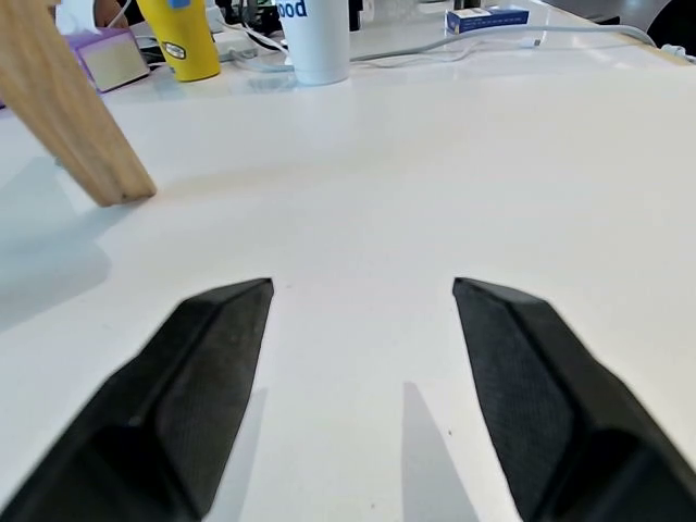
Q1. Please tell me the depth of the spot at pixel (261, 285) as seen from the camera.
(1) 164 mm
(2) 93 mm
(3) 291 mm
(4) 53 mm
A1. 2

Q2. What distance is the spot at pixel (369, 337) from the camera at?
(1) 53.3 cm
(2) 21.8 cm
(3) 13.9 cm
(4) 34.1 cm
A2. 3

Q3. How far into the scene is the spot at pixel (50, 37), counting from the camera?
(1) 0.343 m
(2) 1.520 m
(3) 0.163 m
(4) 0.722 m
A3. 3

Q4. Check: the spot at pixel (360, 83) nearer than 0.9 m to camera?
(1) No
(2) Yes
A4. 2

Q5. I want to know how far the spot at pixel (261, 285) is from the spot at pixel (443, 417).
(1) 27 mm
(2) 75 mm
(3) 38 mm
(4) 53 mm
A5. 2

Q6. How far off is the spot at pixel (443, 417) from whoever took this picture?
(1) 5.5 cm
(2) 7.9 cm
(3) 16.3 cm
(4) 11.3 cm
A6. 4

